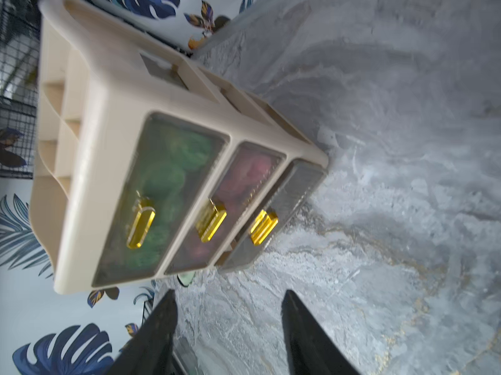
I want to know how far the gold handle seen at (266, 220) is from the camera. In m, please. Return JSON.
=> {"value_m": 0.255}
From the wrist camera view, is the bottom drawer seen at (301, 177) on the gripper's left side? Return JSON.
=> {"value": false}
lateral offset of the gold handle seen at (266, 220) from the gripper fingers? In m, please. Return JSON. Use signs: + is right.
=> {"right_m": 0.041}
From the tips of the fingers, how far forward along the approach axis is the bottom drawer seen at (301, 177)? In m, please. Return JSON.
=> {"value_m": 0.151}
